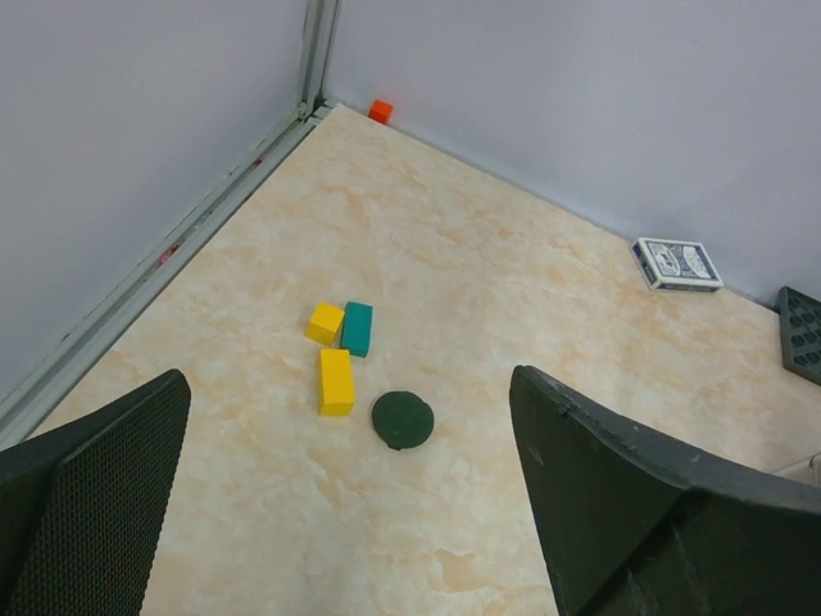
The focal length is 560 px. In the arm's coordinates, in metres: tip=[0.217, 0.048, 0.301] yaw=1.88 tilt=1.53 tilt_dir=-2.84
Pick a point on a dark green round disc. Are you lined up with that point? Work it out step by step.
Dark green round disc: pixel (402, 416)
Where the gripper would land if lowered straight down: (257, 592)
Gap right in the image ≈ 0.106 m
Gap up in the image ≈ 0.136 m
Image right, in the arm's axes = (cos(yaw), sin(yaw)) = (cos(1.88), sin(1.88)) = (-0.304, 0.953)
Image up, in the arm's axes = (-sin(yaw), cos(yaw)) = (-0.953, -0.304)
Move = gap right * image right + gap up * image up = 0.106 * (-0.304, 0.953) + 0.136 * (-0.953, -0.304) = (-0.162, 0.060) m
Target = tip + move = (0.217, 0.048) + (-0.162, 0.060) = (0.055, 0.108) m
Length of the move = sqrt((-0.162)^2 + 0.060^2) = 0.173 m
Lined up (within 0.02 m)? 0.173 >= 0.02, so no
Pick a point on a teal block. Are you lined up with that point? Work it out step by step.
Teal block: pixel (357, 313)
Where the gripper would land if lowered straight down: (257, 592)
Gap right in the image ≈ 0.067 m
Gap up in the image ≈ 0.232 m
Image right, in the arm's axes = (cos(yaw), sin(yaw)) = (cos(1.88), sin(1.88)) = (-0.304, 0.953)
Image up, in the arm's axes = (-sin(yaw), cos(yaw)) = (-0.953, -0.304)
Move = gap right * image right + gap up * image up = 0.067 * (-0.304, 0.953) + 0.232 * (-0.953, -0.304) = (-0.241, -0.007) m
Target = tip + move = (0.217, 0.048) + (-0.241, -0.007) = (-0.024, 0.041) m
Length of the move = sqrt((-0.241)^2 + (-0.007)^2) = 0.241 m
Lined up (within 0.02 m)? 0.241 >= 0.02, so no
